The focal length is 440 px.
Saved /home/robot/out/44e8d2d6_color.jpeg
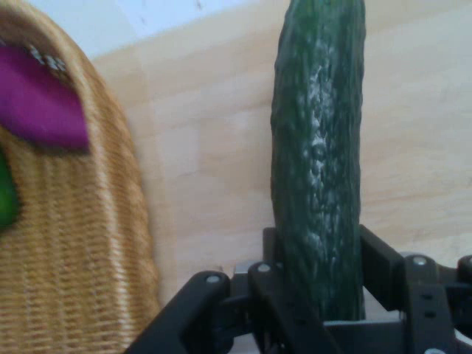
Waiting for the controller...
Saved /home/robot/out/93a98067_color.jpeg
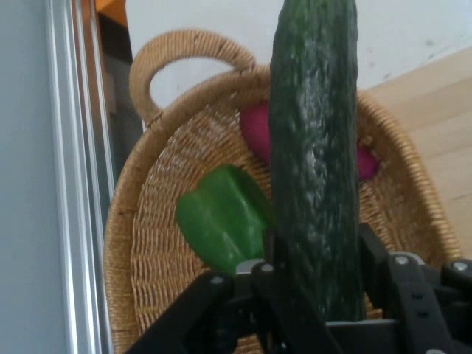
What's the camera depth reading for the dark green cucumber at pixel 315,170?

0.16 m

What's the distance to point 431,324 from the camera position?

0.10 m

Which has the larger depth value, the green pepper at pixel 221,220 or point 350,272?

the green pepper at pixel 221,220

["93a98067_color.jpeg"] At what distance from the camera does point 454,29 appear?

0.34 m

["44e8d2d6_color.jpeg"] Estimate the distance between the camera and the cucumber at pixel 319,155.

0.16 m

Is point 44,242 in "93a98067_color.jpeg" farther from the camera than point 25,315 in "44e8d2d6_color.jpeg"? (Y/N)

Y

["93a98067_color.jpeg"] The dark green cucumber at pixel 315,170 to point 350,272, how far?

0.04 m

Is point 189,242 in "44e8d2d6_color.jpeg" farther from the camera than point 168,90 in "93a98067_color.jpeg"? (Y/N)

N

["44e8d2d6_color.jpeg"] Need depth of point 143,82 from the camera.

0.31 m

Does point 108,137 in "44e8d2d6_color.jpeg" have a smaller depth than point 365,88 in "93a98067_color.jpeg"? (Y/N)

Y

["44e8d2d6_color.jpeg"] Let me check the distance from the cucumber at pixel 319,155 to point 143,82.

0.19 m

